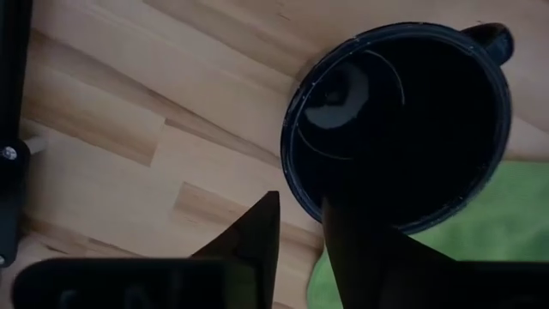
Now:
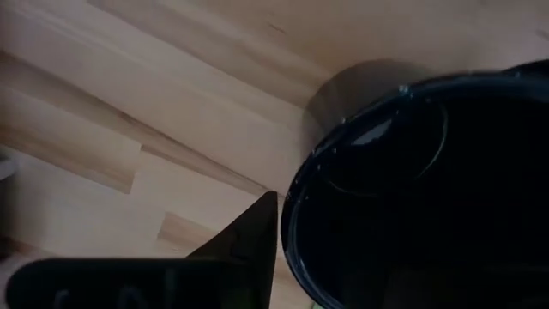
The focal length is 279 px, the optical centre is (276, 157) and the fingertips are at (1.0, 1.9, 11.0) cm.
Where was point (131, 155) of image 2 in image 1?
[155, 129]
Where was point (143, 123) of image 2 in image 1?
[168, 99]
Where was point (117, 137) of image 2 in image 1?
[144, 112]
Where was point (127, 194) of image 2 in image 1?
[148, 167]
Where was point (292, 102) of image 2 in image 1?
[287, 74]
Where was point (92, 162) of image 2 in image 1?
[118, 137]
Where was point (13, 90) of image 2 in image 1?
[52, 70]
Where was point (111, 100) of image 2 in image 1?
[142, 79]
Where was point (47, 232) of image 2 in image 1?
[68, 209]
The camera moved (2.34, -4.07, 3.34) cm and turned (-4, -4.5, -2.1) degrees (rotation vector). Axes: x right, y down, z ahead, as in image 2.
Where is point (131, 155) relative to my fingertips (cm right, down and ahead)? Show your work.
Match in image 1: (155, 129)
Lens distortion: small
With the camera's turn undone = (155, 129) rotated by (4, 4.5, 2.1) degrees = (181, 106)
Shift in x = 181 − 131 = 50 px
Pixels from centre = 181 − 276 = -95 px
Depth = (focal length × move right − pixels from centre × move ahead) / shift = (279 × 2.34 − (-95) × 3.34) / 50 = (652.86 − (-317.3)) / 50 = 970.16 / 50 = 19.4 cm
Right of the camera = (x − centre x) × depth / focal length = (131 − 276) × 19.4 / 279 = -10.1 cm
Down from the camera = (y − centre y) × depth / focal length = (155 − 157) × 19.4 / 279 = -0.1 cm
From the fingertips = (right, down, depth) − fingertips = (-10.1, -0.1, 19.4) − (1.0, 1.9, 11.0) = (-11.1, -2.0, 8.4) cm
Is that point where the fingertips would close? no
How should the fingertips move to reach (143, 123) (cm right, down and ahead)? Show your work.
Match in image 1: (168, 99)
Lens distortion: small
With the camera's turn undone = (168, 99) rotated by (4, 4.5, 2.1) degrees = (193, 77)
Shift in x = 193 − 143 = 50 px
Pixels from centre = 193 − 276 = -83 px
Depth = (focal length × move right − pixels from centre × move ahead) / shift = (279 × 2.34 − (-83) × 3.34) / 50 = (652.86 − (-277.22)) / 50 = 930.08 / 50 = 18.6 cm
Right of the camera = (x − centre x) × depth / focal length = (143 − 276) × 18.6 / 279 = -8.9 cm
Down from the camera = (y − centre y) × depth / focal length = (123 − 157) × 18.6 / 279 = -2.3 cm
From the fingertips = (right, down, depth) − fingertips = (-8.9, -2.3, 18.6) − (1.0, 1.9, 11.0) = (-9.9, -4.2, 7.6) cm
Is that point where the fingertips would close? no
